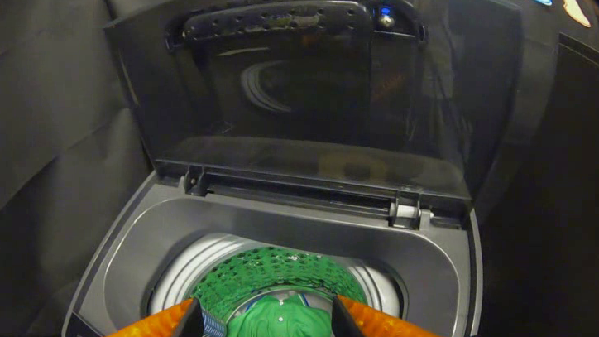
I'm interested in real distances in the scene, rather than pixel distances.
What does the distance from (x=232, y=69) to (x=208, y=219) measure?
0.180m

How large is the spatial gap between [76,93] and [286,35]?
58.2cm

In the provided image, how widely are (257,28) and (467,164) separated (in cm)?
20.9

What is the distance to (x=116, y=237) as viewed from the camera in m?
0.217

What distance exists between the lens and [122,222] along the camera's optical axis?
0.744 feet

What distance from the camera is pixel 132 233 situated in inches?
8.93

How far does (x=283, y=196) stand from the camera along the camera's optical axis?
10.44 inches

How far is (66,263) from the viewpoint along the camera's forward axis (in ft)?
1.613

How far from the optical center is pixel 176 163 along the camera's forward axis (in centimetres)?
29.1

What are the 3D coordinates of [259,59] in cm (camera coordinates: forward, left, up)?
(19.4, 2.9, 9.8)

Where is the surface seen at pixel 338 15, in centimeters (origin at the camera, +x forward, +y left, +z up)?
(15.7, -3.0, 12.1)

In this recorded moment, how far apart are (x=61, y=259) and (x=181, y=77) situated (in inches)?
27.47

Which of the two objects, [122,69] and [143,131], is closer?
[122,69]

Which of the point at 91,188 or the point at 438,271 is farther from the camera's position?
the point at 91,188

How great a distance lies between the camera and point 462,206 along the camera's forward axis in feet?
0.728

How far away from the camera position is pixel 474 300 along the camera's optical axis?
0.154 metres

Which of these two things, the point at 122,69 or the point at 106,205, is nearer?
the point at 122,69

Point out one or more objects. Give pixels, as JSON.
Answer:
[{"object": "black cloth wall", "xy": [7, 131]}]
